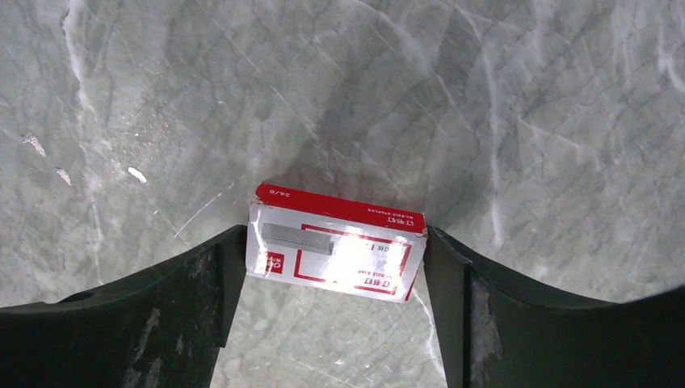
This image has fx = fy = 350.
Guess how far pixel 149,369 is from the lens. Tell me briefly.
77 mm from the camera.
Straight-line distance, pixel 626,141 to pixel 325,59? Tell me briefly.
roughly 115 mm
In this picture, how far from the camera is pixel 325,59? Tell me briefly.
Maybe 120 mm.
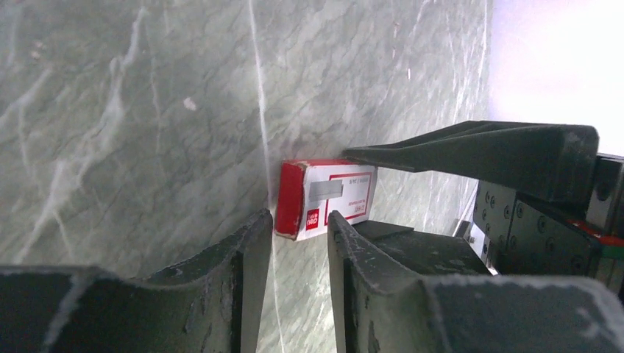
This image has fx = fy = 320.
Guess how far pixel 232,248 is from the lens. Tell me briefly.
94 mm from the camera.
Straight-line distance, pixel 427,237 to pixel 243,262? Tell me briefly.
roughly 131 mm
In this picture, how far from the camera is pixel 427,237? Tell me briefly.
Maybe 185 mm.
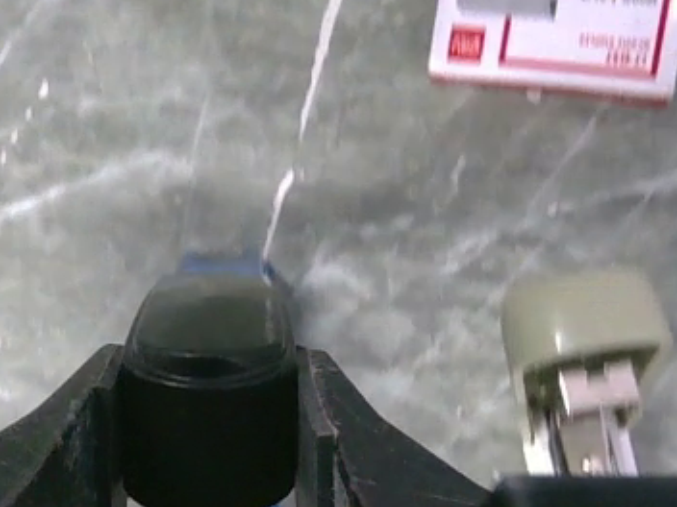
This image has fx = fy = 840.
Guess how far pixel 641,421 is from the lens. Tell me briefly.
258 mm from the camera.
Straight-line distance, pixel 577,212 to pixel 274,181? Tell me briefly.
roughly 97 mm
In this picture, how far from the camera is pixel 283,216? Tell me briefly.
Maybe 282 mm.
